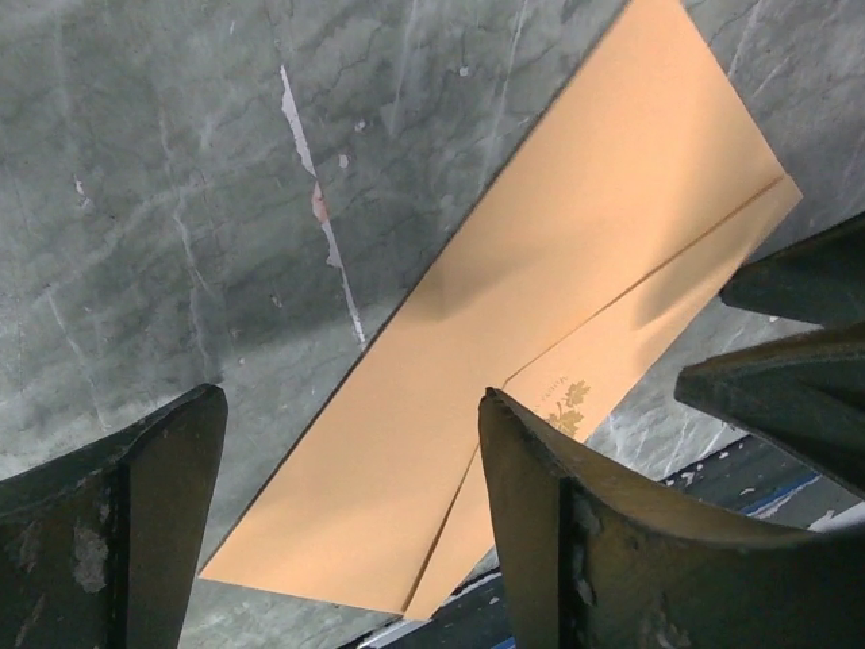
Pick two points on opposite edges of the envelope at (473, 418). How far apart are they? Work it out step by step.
Actual size ≈ 22.1 cm
Endpoints: (335, 602), (728, 82)
Size in the image = sqrt((728 - 335)^2 + (602 - 82)^2) = 652 px
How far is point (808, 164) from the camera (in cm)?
20.3
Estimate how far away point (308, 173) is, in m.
0.14
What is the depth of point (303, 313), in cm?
15.8
